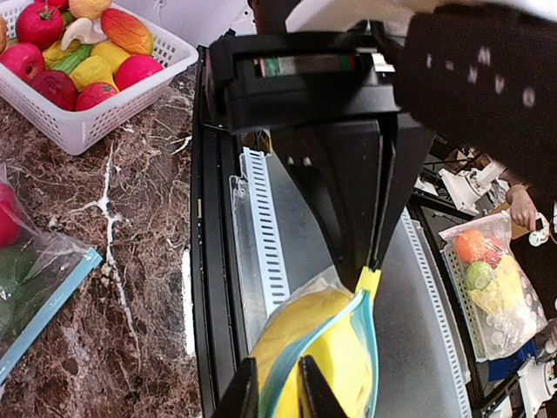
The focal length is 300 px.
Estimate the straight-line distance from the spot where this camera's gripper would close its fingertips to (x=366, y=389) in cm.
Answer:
4.1

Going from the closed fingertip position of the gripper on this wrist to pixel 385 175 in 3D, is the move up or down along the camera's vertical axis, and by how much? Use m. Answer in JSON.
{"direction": "up", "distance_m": 0.066}

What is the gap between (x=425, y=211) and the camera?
709 millimetres

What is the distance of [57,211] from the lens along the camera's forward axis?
281mm

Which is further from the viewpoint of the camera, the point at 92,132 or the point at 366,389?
the point at 92,132

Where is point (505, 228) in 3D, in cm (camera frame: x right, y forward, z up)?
(57.1, 57.3, -4.5)

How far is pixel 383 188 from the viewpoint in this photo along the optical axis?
100 mm

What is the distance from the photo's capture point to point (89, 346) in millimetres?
228

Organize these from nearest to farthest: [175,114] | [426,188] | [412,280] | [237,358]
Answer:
[237,358], [175,114], [412,280], [426,188]

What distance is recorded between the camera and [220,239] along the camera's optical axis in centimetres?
37.4

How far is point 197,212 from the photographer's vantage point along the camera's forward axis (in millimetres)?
377

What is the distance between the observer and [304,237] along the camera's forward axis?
44.3 cm

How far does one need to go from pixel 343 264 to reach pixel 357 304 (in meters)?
0.02

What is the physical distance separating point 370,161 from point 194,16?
67.5 cm

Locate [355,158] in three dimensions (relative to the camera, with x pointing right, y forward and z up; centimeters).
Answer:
(2.6, 9.0, 1.6)

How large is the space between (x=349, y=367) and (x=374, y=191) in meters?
0.07

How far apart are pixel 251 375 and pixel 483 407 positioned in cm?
62.9

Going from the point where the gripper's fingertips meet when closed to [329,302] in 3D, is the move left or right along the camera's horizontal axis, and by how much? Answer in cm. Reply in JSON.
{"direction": "right", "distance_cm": 2.2}

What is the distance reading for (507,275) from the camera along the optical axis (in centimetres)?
47.6

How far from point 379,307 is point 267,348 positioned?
0.38m

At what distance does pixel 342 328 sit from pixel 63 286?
239 millimetres

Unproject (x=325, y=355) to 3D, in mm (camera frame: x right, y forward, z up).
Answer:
(21, 102, -55)

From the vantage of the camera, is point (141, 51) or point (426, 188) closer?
point (141, 51)

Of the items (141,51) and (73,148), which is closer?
(73,148)

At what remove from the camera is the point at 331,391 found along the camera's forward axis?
0.223ft

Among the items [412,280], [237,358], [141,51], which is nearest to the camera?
[237,358]

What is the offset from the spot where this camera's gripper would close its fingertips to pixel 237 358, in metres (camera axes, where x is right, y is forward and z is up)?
(-0.039, 0.204, -0.107)
